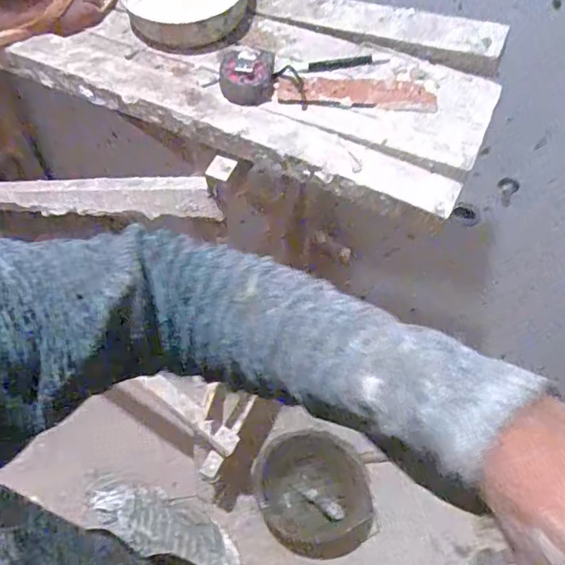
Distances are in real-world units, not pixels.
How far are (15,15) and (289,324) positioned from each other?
760 mm

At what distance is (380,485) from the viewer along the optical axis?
1.346m

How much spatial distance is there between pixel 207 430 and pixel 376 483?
48.3 cm

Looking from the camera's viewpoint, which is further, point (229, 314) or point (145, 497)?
point (145, 497)

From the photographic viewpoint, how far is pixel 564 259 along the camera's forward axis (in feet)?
3.840

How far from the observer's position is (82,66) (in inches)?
28.73

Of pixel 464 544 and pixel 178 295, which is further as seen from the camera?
pixel 464 544

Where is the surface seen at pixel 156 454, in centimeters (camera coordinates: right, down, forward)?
(-31.8, 43.2, 135.8)

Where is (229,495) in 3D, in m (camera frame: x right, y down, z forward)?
(-0.135, 0.530, 1.353)

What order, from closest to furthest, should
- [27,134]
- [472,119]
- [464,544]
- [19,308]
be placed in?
[19,308] → [472,119] → [27,134] → [464,544]

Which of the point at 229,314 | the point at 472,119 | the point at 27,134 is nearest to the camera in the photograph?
the point at 229,314

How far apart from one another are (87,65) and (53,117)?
140 mm

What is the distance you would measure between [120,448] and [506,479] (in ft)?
4.260

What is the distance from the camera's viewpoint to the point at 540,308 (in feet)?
4.052

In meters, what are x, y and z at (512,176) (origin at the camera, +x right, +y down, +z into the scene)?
(0.434, -0.200, 1.099)

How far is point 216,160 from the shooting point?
0.719 metres

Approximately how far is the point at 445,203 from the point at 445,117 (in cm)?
11.5

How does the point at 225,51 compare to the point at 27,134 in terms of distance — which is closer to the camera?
the point at 225,51

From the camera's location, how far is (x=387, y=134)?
2.234 feet

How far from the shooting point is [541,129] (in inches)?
40.38

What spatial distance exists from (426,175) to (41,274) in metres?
0.524

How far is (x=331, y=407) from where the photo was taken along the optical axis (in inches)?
10.34

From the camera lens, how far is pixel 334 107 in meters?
0.705
